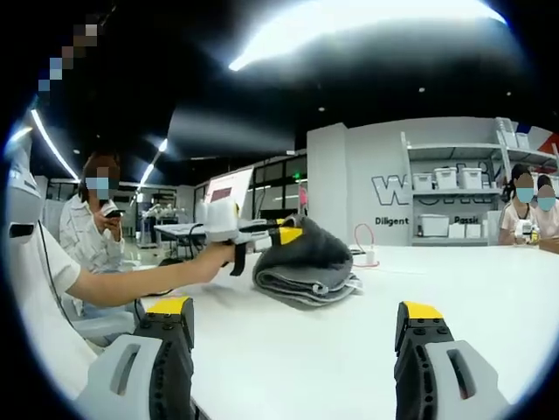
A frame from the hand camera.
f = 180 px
Report the depth value at the white table @ x=349, y=350. Answer: Its depth is about 17.2 cm.
Report the depth value at the folded grey towel @ x=305, y=266. Answer: Its depth is about 38.6 cm.
Report the depth value at the surface at x=231, y=258. Answer: Its depth is about 33.2 cm.
Report the depth value at the surface at x=320, y=247. Answer: Its depth is about 38.4 cm.
